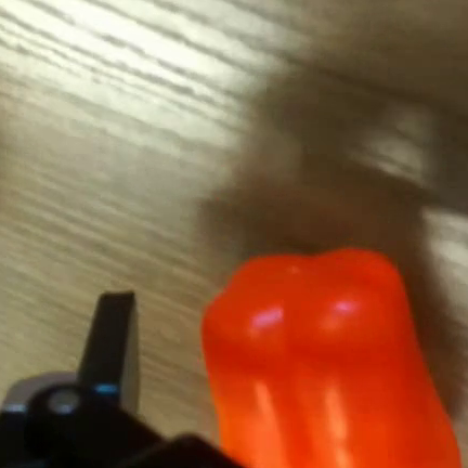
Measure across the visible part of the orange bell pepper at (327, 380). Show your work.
Real size ~ 4.0 cm
Opposite edges: (215, 401), (424, 362)
Size in pixels = sqrt((424 - 215)**2 + (401 - 362)**2) = 213 px
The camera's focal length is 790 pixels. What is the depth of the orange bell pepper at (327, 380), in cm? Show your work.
Distance from the camera = focal length * real size / size in pixels = 790 * 4.0 / 213 = 14.8 cm
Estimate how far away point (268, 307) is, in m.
0.146
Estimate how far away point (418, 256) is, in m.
0.160
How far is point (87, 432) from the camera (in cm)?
10.7
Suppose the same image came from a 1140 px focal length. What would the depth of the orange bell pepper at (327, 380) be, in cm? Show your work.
Distance from the camera = focal length * real size / size in pixels = 1140 * 4.0 / 213 = 21.4 cm
